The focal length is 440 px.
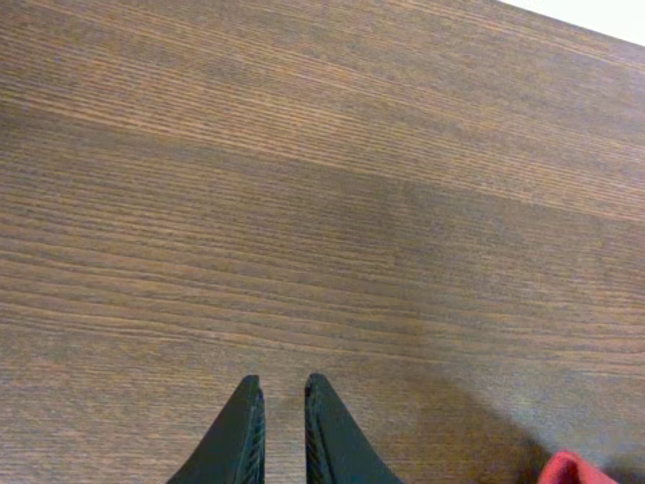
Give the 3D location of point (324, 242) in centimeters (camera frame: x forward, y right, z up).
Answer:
(24.4, 0.1, 0.0)

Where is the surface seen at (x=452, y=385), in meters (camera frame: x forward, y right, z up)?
(0.254, 0.073, -0.082)

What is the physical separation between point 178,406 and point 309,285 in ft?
0.29

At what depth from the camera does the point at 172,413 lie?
0.20 meters

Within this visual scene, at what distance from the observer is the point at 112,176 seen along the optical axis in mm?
213

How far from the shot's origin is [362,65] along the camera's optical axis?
0.899ft

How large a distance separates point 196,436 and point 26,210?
5.33 inches

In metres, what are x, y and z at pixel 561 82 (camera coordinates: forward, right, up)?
(0.327, 0.172, 0.115)

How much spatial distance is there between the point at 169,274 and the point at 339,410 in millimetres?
160

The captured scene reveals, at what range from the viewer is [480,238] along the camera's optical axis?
0.916 ft

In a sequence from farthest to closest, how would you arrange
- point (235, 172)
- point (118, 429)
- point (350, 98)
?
point (350, 98)
point (235, 172)
point (118, 429)

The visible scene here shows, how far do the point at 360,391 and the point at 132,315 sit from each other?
4.91 inches

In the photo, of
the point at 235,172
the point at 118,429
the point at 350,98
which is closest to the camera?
the point at 118,429

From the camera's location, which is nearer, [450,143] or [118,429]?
[118,429]

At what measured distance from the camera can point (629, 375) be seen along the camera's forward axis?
298 mm

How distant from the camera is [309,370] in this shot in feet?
0.75

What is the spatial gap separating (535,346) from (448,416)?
0.245ft

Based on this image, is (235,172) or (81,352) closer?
(81,352)

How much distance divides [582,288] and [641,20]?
209 millimetres

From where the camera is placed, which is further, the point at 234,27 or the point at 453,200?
the point at 453,200

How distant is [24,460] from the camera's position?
179 mm

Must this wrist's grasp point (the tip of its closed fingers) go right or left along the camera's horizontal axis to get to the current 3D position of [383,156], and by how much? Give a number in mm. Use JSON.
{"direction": "right", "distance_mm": 45}

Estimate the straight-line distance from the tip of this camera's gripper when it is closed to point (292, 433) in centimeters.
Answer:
14.0

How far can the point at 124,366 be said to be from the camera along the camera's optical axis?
0.20 meters

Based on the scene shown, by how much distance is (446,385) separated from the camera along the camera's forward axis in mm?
253

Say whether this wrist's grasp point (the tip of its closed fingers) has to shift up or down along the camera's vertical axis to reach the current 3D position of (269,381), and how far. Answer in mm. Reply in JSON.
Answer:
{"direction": "down", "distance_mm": 37}

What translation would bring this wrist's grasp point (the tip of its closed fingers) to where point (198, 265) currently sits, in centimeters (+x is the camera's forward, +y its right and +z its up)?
(12.4, -5.5, 2.2)
